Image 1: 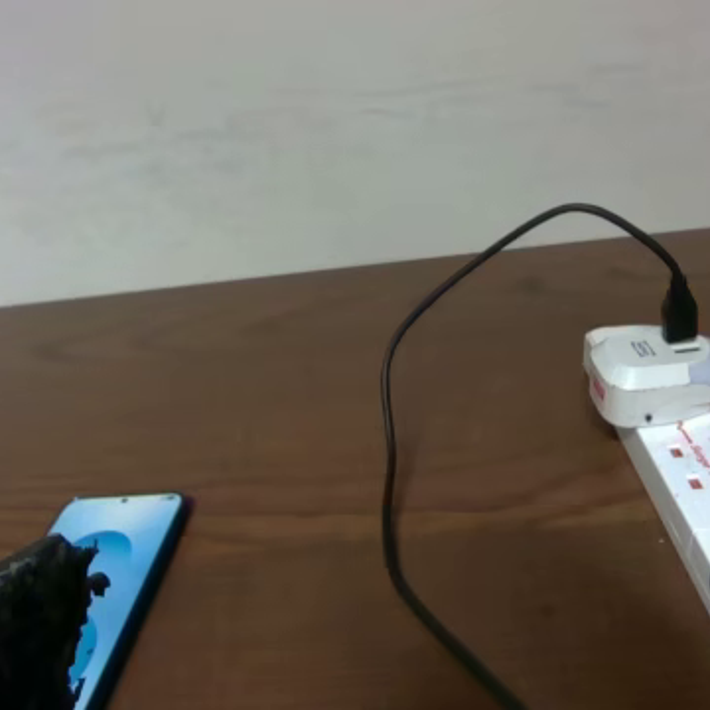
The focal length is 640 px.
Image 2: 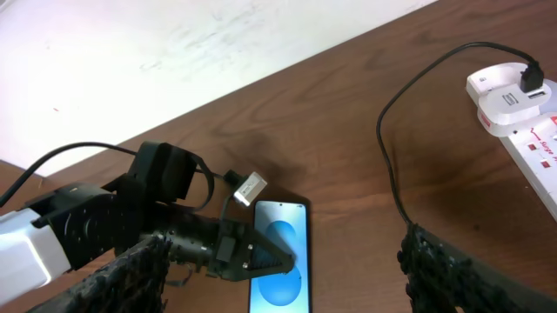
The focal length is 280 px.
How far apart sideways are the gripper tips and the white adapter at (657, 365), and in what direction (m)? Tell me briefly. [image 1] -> Best guess: 0.136 m to the right.
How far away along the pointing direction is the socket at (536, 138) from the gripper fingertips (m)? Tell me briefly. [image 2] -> 0.211 m.
